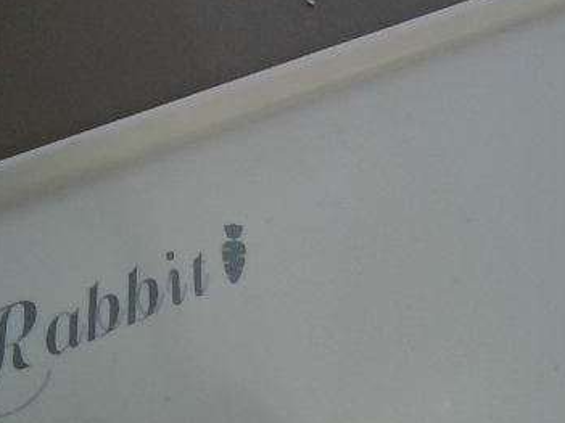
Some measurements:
Operator: camera to the spot at [564, 253] distance pls
Measure in cm. Leave out the unit.
Robot: 23.7
Operator: How far is the spot at [483, 272] from me, looking through this camera? Measure in cm. Leave out the unit.
Robot: 23.1
Operator: Give the 3D distance separating the spot at [90, 266] and the spot at [103, 388]. Measure in cm. Leave out the unit.
Robot: 3.4
Operator: So is the spot at [103, 388] further from the camera than 40 cm, would you say? Yes or no?
Robot: no
Operator: What's the z-distance of the spot at [367, 327] from the camera? Measure in cm. Leave out the unit.
Robot: 22.2
